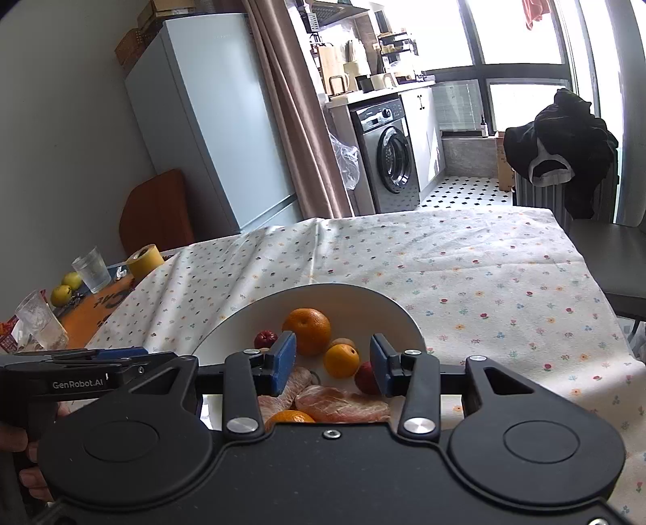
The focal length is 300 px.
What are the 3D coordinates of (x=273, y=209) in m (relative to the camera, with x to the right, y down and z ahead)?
(-0.233, -0.232, 1.199)

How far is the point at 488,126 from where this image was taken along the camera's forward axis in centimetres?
219.8

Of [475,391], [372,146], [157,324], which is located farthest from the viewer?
[372,146]

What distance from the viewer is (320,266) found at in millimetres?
400

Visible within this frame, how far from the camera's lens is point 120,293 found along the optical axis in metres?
0.540

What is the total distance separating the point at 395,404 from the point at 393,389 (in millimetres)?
109

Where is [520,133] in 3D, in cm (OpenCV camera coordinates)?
(68.9, -48.6, 86.1)

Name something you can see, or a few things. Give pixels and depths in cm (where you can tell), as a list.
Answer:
- red fruit (365, 378)
- large orange (307, 330): 24.7 cm
- small orange (341, 360): 22.3 cm
- white bowl (388, 307): 24.4 cm
- flowered tablecloth (485, 274): 29.2 cm

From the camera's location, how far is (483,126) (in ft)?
7.087

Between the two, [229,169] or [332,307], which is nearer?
[332,307]

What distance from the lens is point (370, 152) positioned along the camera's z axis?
1612 millimetres

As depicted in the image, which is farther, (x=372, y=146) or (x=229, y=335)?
(x=372, y=146)

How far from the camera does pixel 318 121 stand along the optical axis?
120.2 cm

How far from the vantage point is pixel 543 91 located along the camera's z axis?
1700 millimetres

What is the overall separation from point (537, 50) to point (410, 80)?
3.867 feet

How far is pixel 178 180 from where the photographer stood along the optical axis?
1.053 metres

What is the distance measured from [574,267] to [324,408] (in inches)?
11.68

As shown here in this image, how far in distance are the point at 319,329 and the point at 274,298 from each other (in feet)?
0.238
